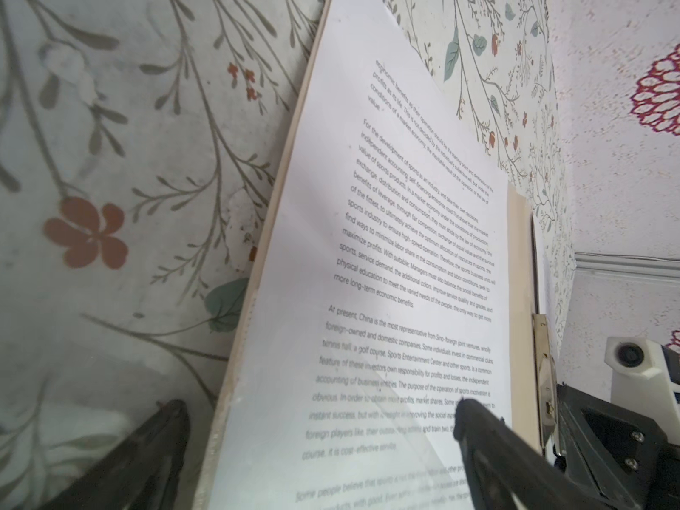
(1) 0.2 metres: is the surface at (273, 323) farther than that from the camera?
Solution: No
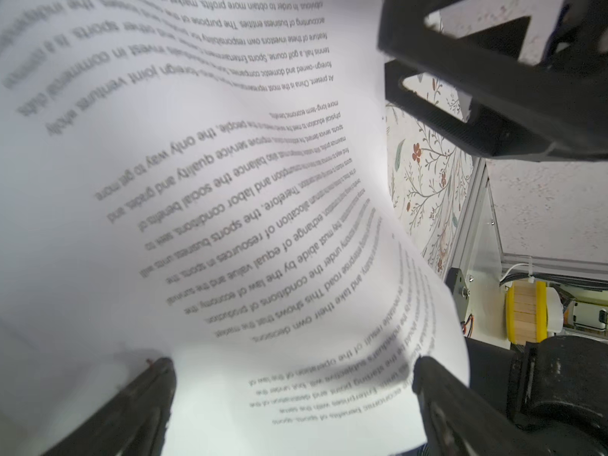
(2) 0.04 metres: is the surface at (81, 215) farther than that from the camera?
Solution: Yes
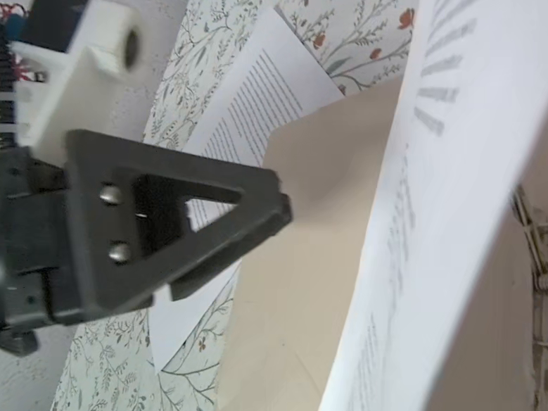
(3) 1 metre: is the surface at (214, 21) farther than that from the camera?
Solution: No
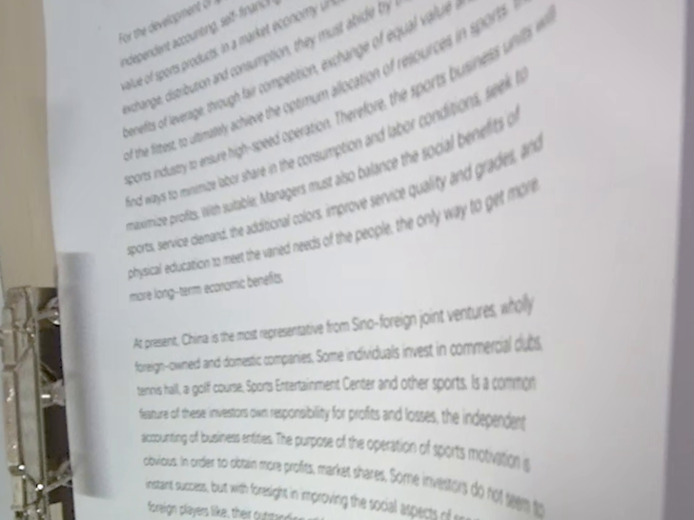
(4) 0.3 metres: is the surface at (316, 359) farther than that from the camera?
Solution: No
